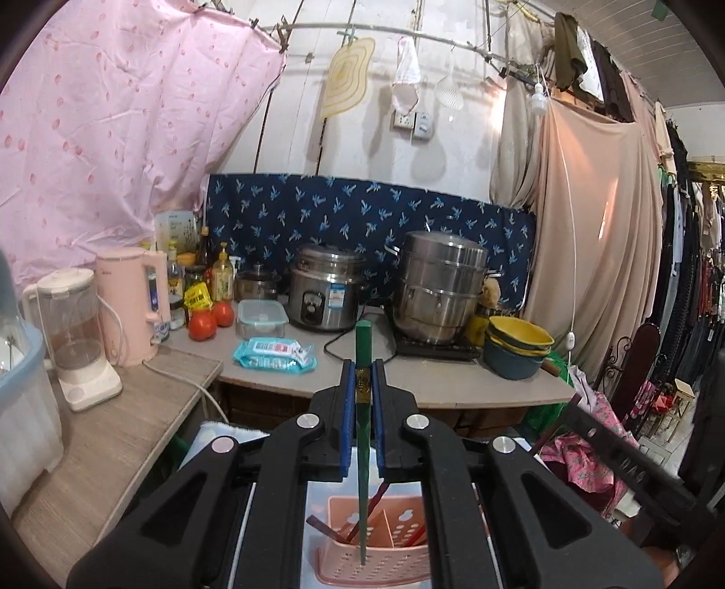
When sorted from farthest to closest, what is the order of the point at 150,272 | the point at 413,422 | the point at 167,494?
the point at 150,272 > the point at 413,422 > the point at 167,494

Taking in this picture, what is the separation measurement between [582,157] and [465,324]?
971 millimetres

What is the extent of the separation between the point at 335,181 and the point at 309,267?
16.03 inches

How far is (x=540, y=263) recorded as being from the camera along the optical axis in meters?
1.012

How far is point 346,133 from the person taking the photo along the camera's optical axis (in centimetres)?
107.8

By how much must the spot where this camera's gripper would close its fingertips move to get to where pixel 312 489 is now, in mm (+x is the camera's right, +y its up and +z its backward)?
(-78, -266, -217)

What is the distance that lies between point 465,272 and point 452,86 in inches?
31.03

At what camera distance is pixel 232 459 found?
0.189 feet

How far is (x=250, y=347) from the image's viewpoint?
639mm

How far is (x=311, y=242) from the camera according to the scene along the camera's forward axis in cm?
109.6

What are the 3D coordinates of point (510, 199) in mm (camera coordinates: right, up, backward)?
(673, 435, -1096)

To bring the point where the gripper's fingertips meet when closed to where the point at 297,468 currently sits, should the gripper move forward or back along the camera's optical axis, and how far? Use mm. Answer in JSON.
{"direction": "back", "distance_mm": 73}

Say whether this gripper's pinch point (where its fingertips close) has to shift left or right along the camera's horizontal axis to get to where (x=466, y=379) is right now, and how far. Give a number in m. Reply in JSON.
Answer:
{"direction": "right", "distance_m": 0.293}

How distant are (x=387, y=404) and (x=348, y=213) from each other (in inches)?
40.78

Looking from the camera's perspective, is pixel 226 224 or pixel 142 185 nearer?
pixel 142 185

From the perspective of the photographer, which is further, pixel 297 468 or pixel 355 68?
pixel 355 68

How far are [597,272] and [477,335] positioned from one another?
724mm

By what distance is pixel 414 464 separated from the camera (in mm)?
65

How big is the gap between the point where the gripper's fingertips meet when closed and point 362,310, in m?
1.042

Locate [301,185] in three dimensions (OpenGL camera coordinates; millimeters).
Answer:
(-245, 428, -1026)

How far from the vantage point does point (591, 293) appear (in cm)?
99.5

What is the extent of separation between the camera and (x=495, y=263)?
3.575 ft

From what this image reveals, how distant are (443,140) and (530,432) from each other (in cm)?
128.3

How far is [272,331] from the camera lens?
740mm

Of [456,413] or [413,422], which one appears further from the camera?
[456,413]

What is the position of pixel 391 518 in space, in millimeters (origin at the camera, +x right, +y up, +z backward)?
(32, -249, -235)

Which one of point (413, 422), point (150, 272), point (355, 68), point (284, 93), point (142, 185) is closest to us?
point (413, 422)
